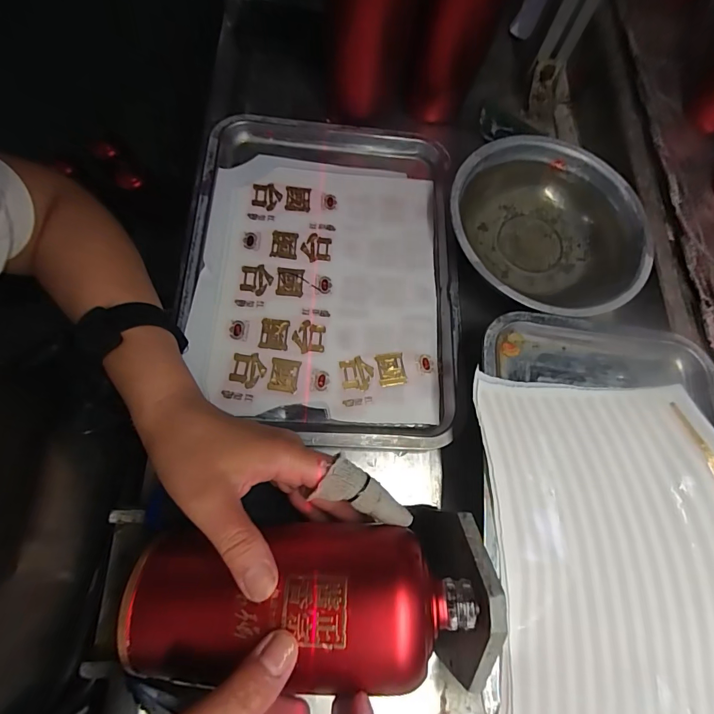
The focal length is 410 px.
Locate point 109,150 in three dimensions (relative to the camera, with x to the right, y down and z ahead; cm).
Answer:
(-57.4, -47.9, 95.4)

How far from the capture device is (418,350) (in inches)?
15.49

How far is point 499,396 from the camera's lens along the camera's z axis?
32.3 centimetres

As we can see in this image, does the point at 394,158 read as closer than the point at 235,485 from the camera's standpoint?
No

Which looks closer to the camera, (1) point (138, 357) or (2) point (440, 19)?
(1) point (138, 357)

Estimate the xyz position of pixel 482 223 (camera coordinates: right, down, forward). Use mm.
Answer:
(136, -144, 443)

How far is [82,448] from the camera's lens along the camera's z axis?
0.318 m

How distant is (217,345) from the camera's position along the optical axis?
369mm

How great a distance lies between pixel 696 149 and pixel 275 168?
1.667 feet

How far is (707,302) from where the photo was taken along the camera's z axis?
0.420 meters

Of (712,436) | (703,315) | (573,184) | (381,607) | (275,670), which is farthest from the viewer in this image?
(573,184)

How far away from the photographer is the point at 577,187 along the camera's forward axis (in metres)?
0.459

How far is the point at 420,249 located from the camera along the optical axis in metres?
0.433

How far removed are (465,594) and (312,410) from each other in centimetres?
18.8

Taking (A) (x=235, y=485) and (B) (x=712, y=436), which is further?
(B) (x=712, y=436)

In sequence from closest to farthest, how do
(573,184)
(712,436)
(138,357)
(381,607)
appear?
(381,607), (138,357), (712,436), (573,184)

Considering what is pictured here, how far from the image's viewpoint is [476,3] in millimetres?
404

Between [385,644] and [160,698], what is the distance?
0.109m

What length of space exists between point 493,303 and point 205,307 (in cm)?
28.0

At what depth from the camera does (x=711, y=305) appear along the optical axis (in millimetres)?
419

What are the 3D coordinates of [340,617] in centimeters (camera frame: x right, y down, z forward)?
(-0.8, 12.8, 20.2)

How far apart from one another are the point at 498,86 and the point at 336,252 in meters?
0.345

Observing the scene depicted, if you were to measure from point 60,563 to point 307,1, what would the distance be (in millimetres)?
638
